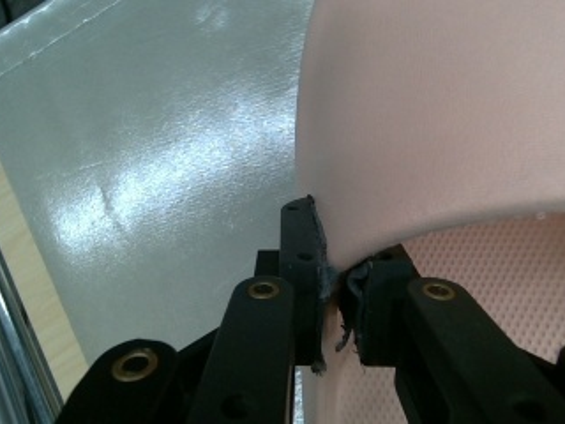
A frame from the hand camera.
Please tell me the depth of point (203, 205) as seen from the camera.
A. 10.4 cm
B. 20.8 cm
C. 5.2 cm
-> B
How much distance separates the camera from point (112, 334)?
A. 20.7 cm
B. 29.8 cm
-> A
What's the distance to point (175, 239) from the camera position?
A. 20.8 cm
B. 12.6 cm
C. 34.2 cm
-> A
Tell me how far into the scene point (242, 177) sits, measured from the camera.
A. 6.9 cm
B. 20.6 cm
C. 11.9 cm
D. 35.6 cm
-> B
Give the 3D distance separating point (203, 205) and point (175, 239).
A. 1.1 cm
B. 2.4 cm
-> B
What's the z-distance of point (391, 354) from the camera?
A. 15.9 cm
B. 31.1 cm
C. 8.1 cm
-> C
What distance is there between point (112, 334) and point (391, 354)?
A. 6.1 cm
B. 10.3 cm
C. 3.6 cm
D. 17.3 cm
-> D
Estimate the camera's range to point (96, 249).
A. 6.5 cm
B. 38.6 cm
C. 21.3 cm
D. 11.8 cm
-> C
